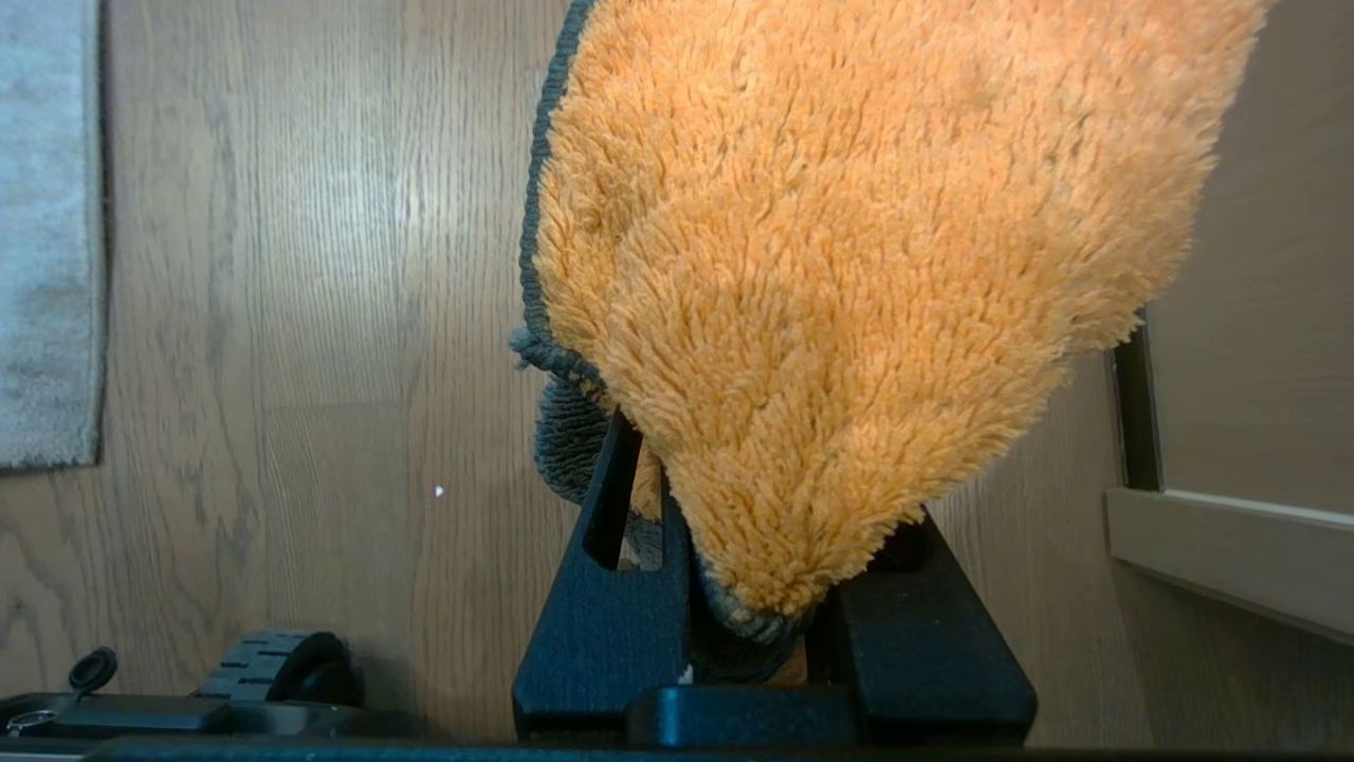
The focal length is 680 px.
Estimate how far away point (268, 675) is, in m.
0.487
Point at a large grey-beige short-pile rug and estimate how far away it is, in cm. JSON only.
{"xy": [58, 135], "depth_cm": 63.2}
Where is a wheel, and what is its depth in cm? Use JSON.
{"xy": [289, 665], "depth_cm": 50.6}
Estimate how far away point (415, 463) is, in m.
0.615
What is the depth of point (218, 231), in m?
0.632
